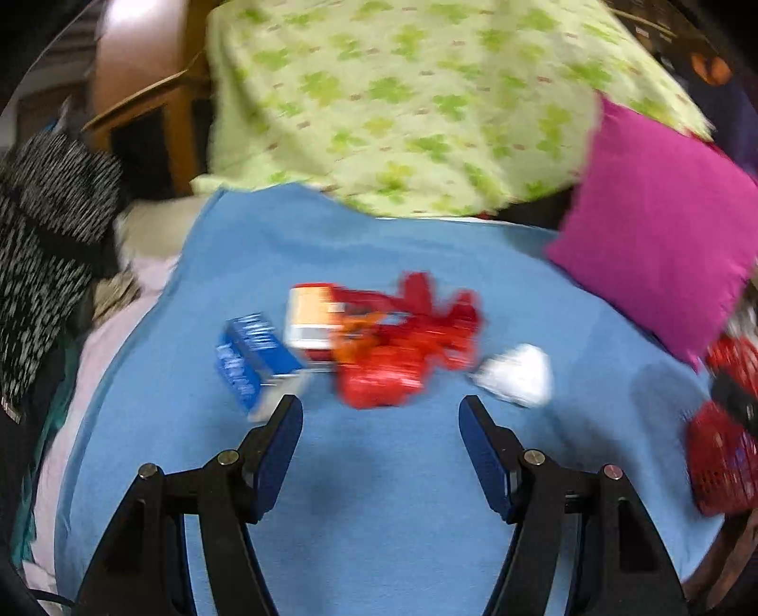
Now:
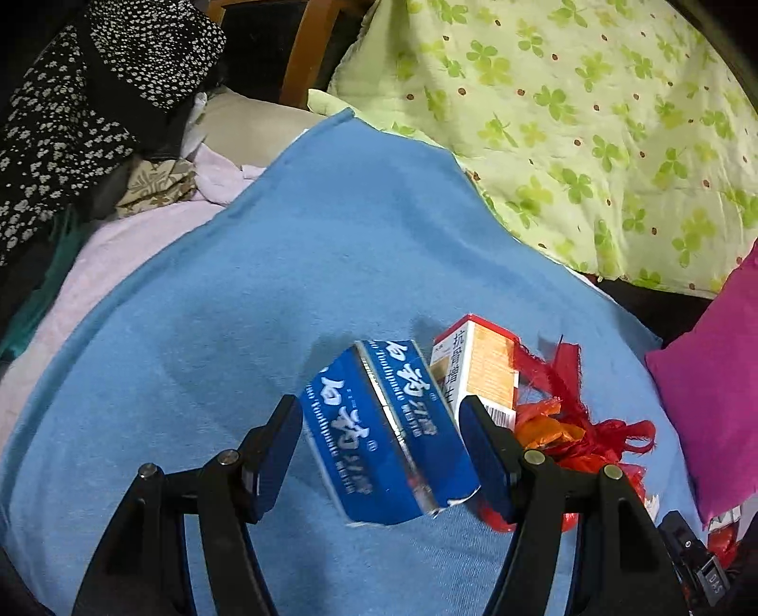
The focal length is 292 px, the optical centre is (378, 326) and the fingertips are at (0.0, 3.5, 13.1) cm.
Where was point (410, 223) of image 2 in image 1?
[291, 249]
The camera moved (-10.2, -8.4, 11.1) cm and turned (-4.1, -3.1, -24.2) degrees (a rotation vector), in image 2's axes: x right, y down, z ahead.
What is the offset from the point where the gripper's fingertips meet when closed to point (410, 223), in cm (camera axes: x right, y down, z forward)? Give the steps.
In image 1: (291, 249)
Lens distortion: too large to triangulate
Estimated depth ≈ 33.2 cm
Right of the camera ≈ 3.7 cm
Down from the camera ≈ -12.2 cm
From the fingertips = (right, down, depth) - fingertips = (3.7, -12.2, 33.2) - (0.0, 3.5, 13.1) = (3.7, -15.7, 20.1) cm
Would closing now pinch that exact spot? no
